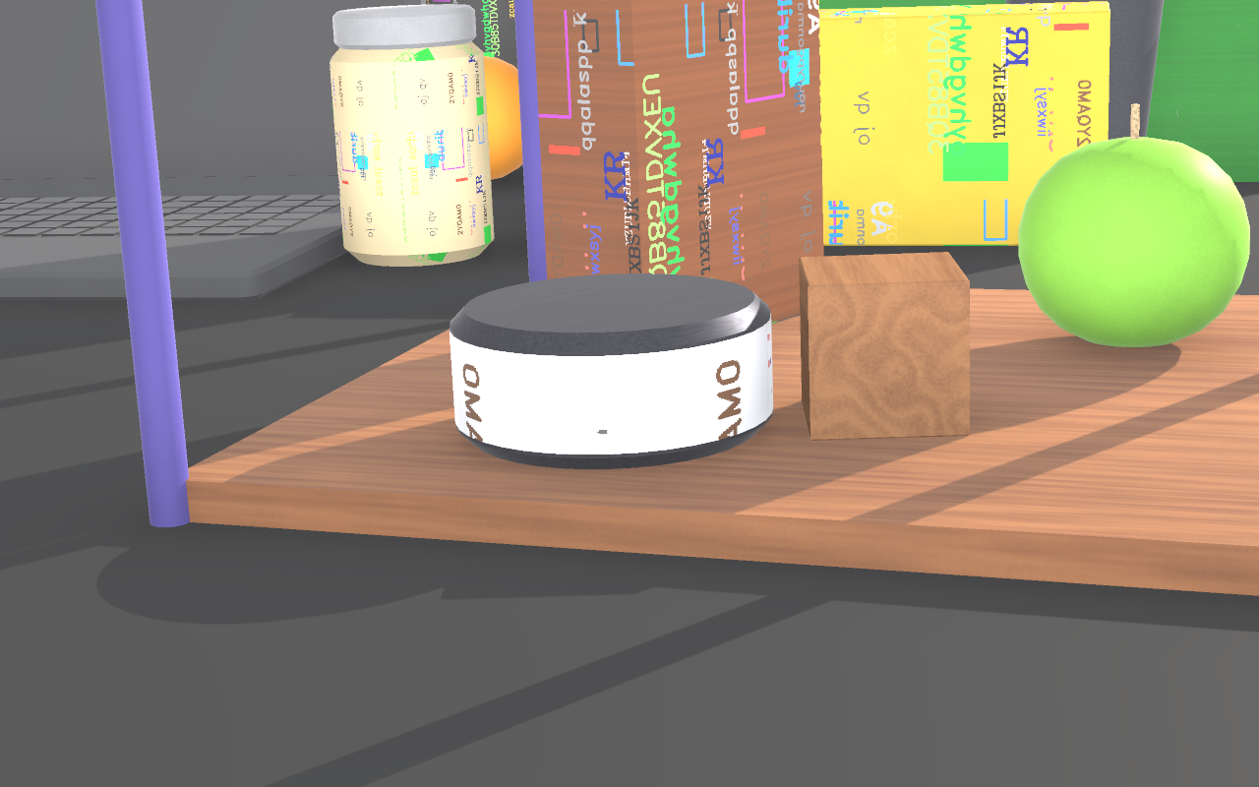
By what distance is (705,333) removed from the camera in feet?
1.621

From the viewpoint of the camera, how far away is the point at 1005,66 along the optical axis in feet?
2.687

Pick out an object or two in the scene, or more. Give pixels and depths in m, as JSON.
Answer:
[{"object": "box", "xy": [953, 115], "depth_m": 0.829}, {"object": "jar", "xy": [411, 135], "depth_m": 0.829}]

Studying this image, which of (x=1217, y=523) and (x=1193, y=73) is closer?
(x=1217, y=523)

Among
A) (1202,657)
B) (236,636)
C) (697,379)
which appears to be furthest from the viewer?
(697,379)

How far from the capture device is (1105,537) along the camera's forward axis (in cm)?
43.1

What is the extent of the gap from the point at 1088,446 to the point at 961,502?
0.188 feet

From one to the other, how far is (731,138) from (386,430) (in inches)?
6.16

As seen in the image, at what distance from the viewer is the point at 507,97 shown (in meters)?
1.061

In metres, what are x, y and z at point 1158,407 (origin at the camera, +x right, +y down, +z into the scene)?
(0.142, 0.004, 0.533)

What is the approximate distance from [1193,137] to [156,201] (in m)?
0.639

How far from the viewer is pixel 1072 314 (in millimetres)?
586

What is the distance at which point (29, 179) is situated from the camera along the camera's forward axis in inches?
40.30

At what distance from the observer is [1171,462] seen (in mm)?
482

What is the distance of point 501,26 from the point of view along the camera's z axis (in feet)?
3.708

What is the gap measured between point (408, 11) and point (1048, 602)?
0.485 meters

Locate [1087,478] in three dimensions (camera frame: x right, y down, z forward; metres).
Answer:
(0.109, 0.020, 0.473)

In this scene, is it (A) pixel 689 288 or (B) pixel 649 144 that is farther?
(B) pixel 649 144
